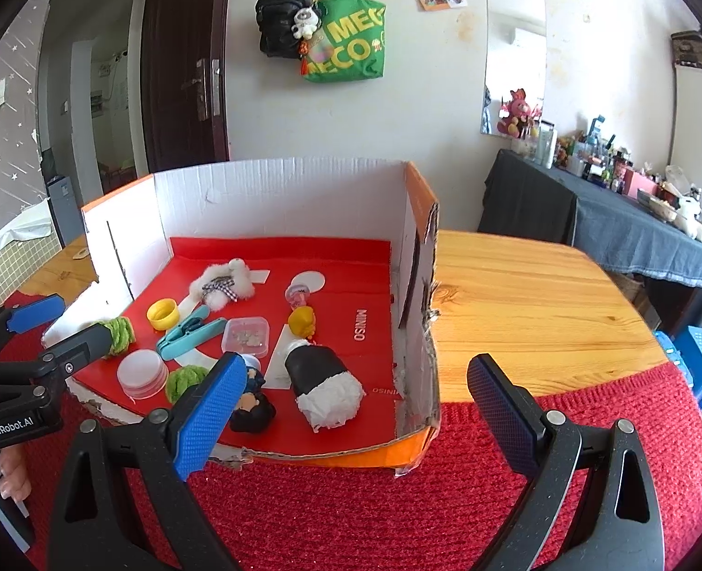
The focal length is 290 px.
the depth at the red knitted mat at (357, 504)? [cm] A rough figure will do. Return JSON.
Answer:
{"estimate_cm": 11}
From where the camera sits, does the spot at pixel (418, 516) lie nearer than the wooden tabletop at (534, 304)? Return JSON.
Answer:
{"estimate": true}
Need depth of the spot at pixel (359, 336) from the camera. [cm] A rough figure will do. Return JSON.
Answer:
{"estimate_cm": 21}
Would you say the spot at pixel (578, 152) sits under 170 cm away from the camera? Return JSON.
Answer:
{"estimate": true}
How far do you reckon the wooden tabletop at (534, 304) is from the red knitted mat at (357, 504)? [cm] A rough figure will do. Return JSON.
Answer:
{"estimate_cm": 25}
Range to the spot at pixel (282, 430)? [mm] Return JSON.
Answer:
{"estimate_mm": 141}
